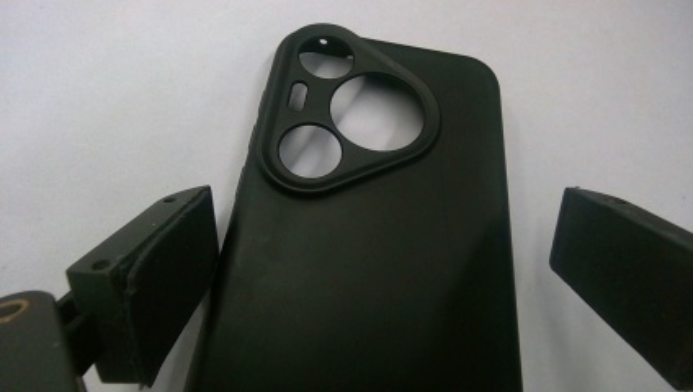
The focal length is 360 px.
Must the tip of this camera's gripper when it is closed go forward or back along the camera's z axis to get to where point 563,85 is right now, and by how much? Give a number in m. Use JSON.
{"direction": "forward", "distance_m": 0.027}

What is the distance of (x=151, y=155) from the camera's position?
109 mm

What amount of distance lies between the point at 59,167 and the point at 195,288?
64 mm

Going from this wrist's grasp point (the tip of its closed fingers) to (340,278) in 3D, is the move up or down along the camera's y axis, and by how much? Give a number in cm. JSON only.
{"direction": "down", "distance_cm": 1.9}

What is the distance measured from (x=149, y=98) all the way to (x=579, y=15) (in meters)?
0.180

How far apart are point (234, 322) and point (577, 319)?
96 mm

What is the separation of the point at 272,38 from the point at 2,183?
0.314ft

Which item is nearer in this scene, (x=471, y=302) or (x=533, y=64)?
(x=471, y=302)

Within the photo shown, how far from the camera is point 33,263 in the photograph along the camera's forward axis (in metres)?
0.094

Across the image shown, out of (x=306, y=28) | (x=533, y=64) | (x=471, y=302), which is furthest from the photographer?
(x=533, y=64)

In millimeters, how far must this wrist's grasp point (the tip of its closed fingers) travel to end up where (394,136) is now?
25

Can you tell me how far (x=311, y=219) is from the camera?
0.094 m

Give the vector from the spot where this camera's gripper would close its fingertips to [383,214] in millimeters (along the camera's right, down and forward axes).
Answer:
(0, 3, -15)

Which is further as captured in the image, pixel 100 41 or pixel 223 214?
pixel 100 41

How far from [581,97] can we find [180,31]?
15.4 cm

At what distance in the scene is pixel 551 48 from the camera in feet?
0.482

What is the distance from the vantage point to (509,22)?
15.0 centimetres

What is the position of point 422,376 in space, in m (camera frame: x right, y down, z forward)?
(0.017, 0.042, 0.081)

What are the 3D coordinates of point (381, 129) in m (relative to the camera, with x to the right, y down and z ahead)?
(0.012, -0.023, 0.121)

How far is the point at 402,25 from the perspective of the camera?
14.3cm

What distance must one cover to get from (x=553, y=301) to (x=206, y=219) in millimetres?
99

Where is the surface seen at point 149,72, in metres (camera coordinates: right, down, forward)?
(-0.068, -0.043, 0.121)

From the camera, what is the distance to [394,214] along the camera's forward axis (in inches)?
3.80

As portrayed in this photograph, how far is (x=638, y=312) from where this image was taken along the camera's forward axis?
7.0 centimetres

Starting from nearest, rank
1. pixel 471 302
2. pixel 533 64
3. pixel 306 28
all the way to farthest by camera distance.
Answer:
pixel 471 302 → pixel 306 28 → pixel 533 64

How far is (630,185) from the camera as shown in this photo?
4.83 inches

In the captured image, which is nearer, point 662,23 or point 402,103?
point 402,103
